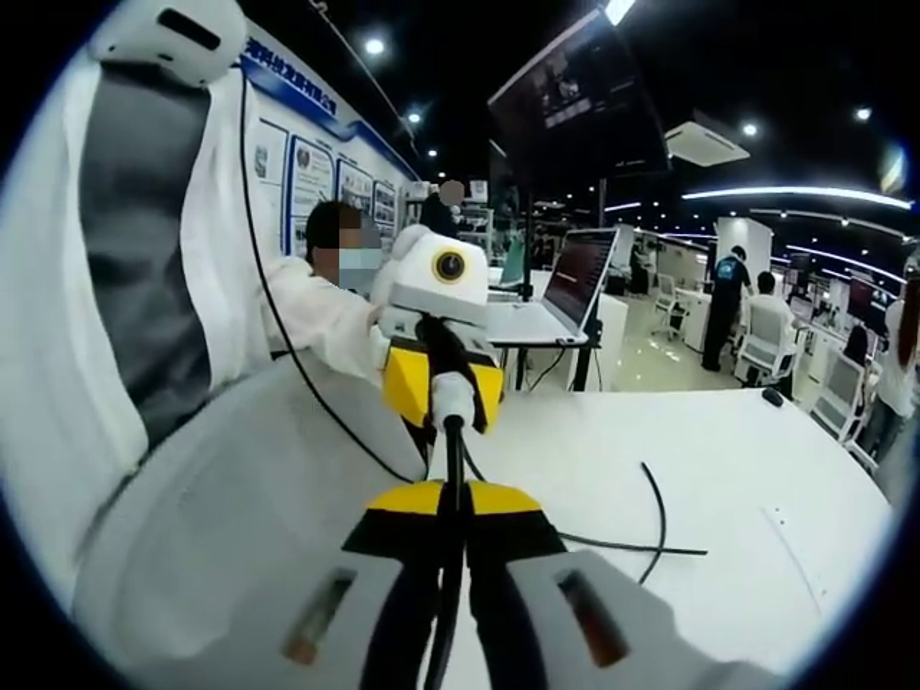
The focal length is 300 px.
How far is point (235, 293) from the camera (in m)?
0.199
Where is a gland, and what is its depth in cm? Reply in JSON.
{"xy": [447, 396], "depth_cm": 13.4}
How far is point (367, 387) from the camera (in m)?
0.366
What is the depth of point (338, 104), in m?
1.872
